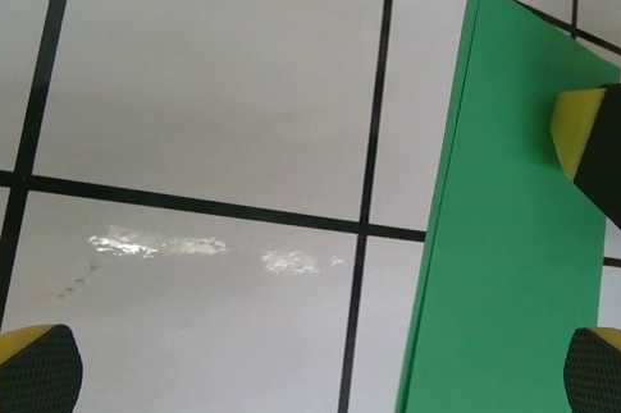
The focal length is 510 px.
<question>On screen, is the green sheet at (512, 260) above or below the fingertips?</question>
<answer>above</answer>
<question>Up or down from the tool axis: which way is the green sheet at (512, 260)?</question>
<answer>down</answer>
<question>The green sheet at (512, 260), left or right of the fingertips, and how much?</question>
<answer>right 7.6cm</answer>
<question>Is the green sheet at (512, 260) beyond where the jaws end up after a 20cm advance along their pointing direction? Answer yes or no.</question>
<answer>no</answer>
